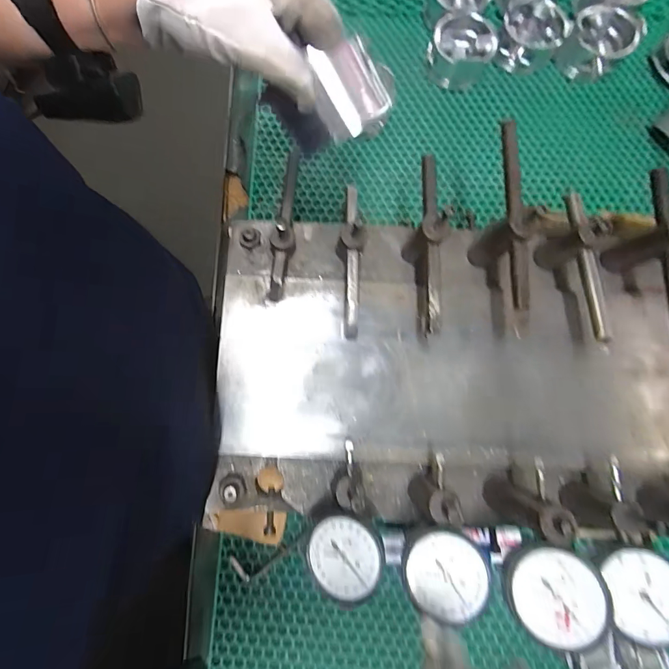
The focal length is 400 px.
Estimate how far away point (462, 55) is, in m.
0.497
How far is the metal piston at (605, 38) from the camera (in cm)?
51.6
